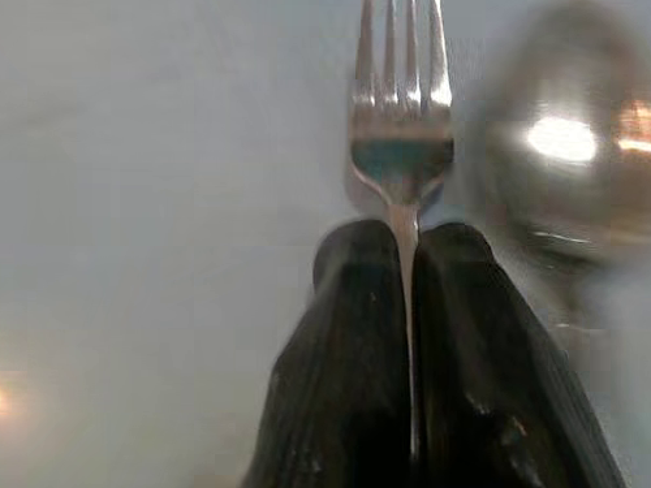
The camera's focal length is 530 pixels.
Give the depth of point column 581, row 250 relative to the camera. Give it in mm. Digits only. 100
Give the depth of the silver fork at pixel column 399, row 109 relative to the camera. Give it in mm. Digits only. 120
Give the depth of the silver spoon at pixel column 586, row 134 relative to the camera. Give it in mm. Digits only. 107
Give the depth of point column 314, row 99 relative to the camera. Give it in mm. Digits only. 124
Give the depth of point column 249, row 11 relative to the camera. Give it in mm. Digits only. 150
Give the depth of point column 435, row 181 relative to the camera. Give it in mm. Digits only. 110
